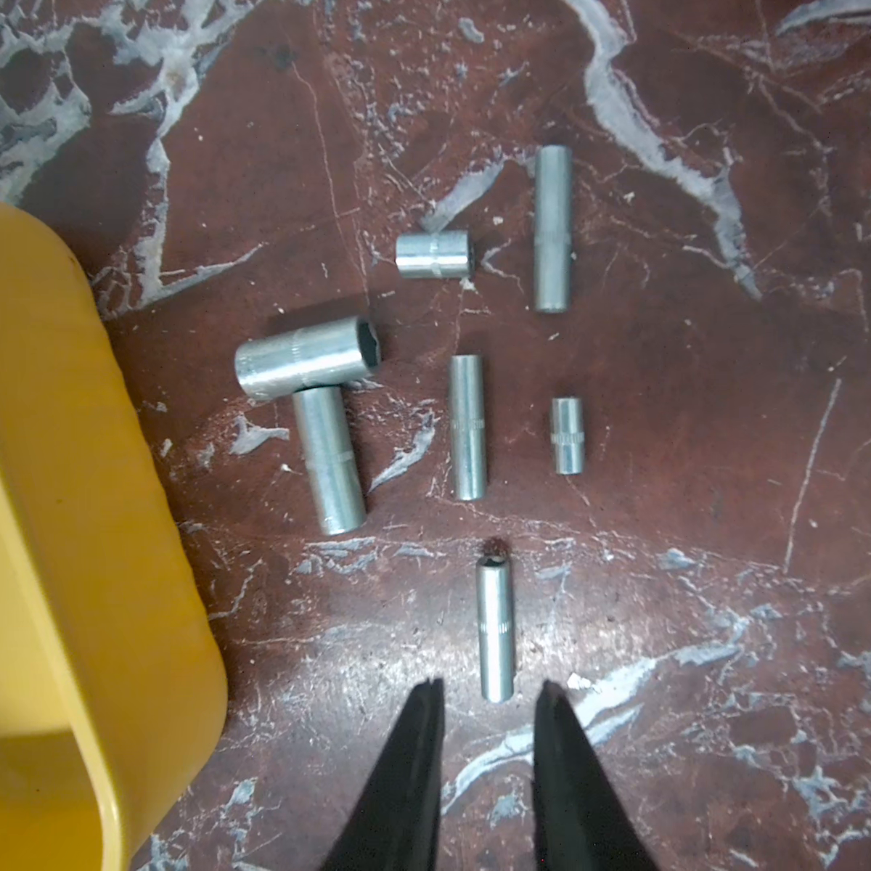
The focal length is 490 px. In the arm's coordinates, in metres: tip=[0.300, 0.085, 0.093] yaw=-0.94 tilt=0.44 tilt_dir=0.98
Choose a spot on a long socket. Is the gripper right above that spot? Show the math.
Long socket: pixel (468, 388)
Going straight down, the gripper lands at: (523, 565)
Error right in the image ≈ -0.019 m
Error up in the image ≈ 0.059 m
Image right, in the arm's axes = (cos(yaw), sin(yaw)) = (cos(-0.94), sin(-0.94)) = (0.590, -0.808)
Image up, in the arm's axes = (-sin(yaw), cos(yaw)) = (0.808, 0.590)
Move = error right * image right + error up * image up = -0.019 * (0.590, -0.808) + 0.059 * (0.808, 0.590) = (0.036, 0.050) m
Goal = tip + move = (0.300, 0.085) + (0.036, 0.050) = (0.336, 0.135) m
Distance to move = sqrt(0.036^2 + 0.050^2) = 0.062 m
Lined up (within 0.02 m)? 0.062 >= 0.02, so no
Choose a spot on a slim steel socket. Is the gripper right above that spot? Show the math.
Slim steel socket: pixel (323, 430)
Going straight down, the gripper lands at: (523, 565)
Error right in the image ≈ -0.069 m
Error up in the image ≈ 0.046 m
Image right, in the arm's axes = (cos(yaw), sin(yaw)) = (cos(-0.94), sin(-0.94)) = (0.590, -0.808)
Image up, in the arm's axes = (-sin(yaw), cos(yaw)) = (0.808, 0.590)
Move = error right * image right + error up * image up = -0.069 * (0.590, -0.808) + 0.046 * (0.808, 0.590) = (-0.004, 0.083) m
Goal = tip + move = (0.300, 0.085) + (-0.004, 0.083) = (0.296, 0.168) m
Distance to move = sqrt((-0.004)^2 + 0.083^2) = 0.083 m
Lined up (within 0.02 m)? 0.083 >= 0.02, so no
